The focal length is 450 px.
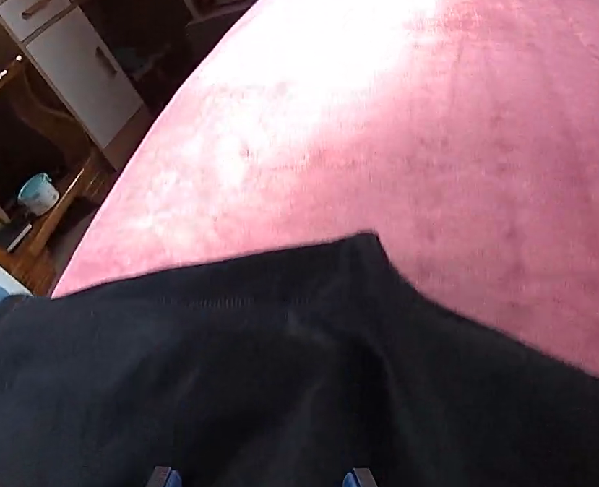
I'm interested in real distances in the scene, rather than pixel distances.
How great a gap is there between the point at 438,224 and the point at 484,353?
0.110 m

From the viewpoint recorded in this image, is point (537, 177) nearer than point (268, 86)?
Yes

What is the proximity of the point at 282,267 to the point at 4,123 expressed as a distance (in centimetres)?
138.6

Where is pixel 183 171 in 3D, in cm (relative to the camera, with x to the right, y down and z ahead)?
(-10.2, -6.8, 39.3)

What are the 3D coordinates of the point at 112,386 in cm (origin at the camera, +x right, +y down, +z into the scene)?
(-9.8, 7.1, 20.9)

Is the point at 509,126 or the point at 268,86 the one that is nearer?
the point at 509,126

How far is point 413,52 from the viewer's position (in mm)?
410

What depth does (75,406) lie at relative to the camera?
21.1 cm

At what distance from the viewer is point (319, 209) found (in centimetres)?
29.5

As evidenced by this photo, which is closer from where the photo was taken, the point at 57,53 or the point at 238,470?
the point at 238,470

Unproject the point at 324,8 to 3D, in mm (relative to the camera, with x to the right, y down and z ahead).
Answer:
(42, -343, 578)

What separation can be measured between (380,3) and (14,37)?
112.4cm

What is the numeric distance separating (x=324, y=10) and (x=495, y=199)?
0.443 meters

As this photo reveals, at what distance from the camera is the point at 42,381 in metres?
0.235

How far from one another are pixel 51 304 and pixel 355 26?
446 mm

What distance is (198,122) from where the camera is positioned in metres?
0.450

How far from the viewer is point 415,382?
0.166 meters

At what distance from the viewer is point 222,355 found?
200 millimetres

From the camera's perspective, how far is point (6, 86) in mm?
1057

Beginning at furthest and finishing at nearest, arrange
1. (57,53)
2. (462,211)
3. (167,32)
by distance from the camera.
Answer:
1. (167,32)
2. (57,53)
3. (462,211)

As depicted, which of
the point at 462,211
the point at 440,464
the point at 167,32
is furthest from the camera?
the point at 167,32

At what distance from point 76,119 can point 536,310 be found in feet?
4.725

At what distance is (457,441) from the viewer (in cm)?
14.6
